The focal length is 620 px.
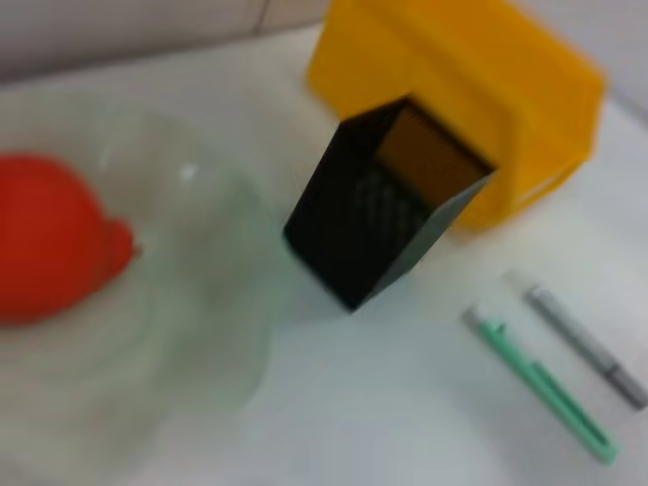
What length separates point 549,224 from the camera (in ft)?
2.07

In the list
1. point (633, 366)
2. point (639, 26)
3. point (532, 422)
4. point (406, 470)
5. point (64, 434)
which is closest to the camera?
point (64, 434)

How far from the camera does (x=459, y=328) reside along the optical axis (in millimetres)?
469

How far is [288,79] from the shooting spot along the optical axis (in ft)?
2.03

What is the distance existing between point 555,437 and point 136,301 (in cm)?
29.5

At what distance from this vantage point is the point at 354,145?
1.293 ft

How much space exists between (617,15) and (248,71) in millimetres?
443

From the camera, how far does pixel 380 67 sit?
52.7 cm

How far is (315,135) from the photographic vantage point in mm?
565

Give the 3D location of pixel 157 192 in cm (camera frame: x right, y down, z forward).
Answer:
(-10.8, -3.6, 41.6)

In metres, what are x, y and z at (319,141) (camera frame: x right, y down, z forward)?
(0.002, -0.095, 0.561)

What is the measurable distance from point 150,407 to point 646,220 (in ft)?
2.04

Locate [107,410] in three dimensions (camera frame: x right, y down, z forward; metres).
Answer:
(-0.107, 0.084, 0.318)

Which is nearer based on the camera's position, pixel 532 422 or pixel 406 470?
pixel 406 470

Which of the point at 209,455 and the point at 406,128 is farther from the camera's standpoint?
the point at 406,128

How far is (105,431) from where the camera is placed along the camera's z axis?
30.9 centimetres

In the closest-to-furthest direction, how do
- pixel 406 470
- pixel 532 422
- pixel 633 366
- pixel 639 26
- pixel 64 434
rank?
pixel 64 434 < pixel 406 470 < pixel 532 422 < pixel 633 366 < pixel 639 26

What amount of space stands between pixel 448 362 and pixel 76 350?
24.7 centimetres

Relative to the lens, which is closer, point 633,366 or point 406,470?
point 406,470

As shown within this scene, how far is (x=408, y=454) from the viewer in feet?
1.23

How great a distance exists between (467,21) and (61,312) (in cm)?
48.6

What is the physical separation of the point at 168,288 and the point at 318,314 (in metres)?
0.10

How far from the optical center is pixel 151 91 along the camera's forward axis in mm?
520
